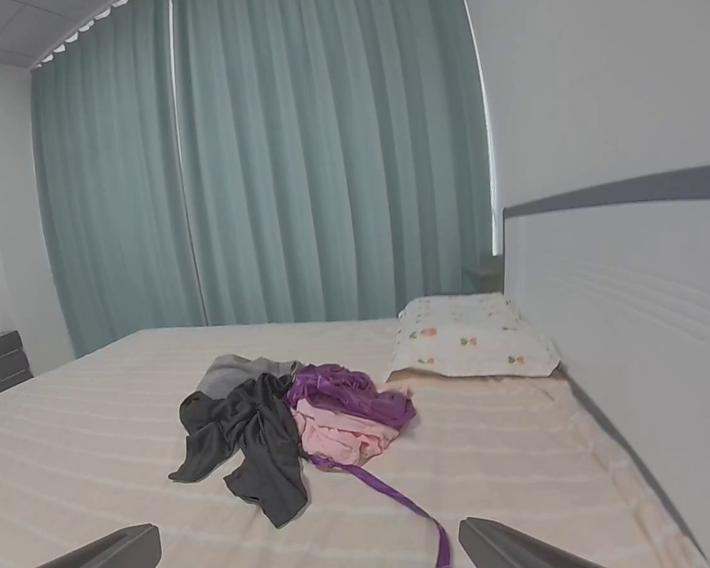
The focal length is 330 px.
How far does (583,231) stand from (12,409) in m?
1.747

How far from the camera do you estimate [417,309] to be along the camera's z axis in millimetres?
1236

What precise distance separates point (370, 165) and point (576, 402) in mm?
1432

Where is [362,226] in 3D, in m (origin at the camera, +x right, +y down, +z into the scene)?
(0.044, -0.302, 1.765)

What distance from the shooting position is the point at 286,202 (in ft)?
5.916

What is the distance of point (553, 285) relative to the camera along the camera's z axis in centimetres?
85.6

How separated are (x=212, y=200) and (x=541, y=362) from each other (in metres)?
1.835

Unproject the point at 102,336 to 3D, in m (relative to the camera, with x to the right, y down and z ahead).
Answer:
(-2.041, 0.333, 2.187)

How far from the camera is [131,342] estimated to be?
4.816 ft

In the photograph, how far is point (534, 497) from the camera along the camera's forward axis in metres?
0.391

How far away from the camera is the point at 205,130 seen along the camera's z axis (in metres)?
1.811

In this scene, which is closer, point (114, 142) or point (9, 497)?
point (9, 497)

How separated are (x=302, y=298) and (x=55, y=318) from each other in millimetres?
2317

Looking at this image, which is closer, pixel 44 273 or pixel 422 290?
pixel 422 290

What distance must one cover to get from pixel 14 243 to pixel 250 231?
2099 millimetres

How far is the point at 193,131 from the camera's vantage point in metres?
1.830

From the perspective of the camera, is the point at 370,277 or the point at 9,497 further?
the point at 370,277

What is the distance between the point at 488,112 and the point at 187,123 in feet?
5.448

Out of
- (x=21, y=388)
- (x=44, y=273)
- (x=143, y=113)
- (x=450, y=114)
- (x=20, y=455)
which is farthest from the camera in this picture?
(x=44, y=273)

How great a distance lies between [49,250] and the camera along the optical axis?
2.163m

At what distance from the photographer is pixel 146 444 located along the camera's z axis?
0.551 meters

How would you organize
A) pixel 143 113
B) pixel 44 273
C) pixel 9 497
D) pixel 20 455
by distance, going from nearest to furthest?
pixel 9 497, pixel 20 455, pixel 143 113, pixel 44 273

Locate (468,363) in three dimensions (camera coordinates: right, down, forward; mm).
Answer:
(290, 189, 804)
